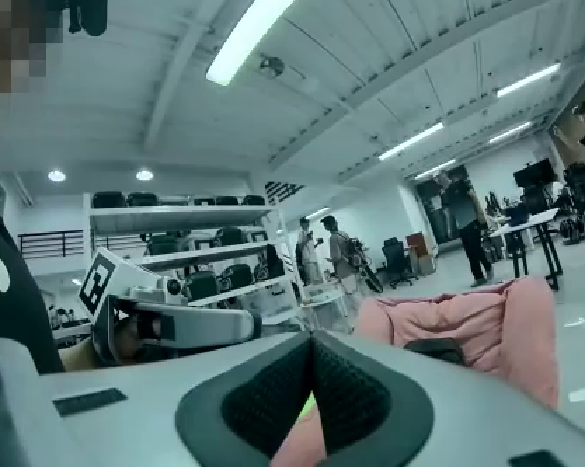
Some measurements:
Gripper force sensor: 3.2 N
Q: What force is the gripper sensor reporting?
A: 3.2 N
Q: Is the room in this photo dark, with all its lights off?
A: No, several ceiling lights are on.
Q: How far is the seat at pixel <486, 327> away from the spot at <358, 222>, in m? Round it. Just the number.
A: 5.3
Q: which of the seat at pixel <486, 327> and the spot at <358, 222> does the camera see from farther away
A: spot at <358, 222>
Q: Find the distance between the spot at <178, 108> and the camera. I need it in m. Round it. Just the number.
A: 2.0
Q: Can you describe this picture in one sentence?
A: A gripper's dark, textured fingers are in the foreground of a large, bright room, with a padded pink item nearby, shelves holding dark bags or cases, and a few people standing in the background.
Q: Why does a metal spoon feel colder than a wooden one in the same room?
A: Metal conducts heat away from your hand faster than wood does.
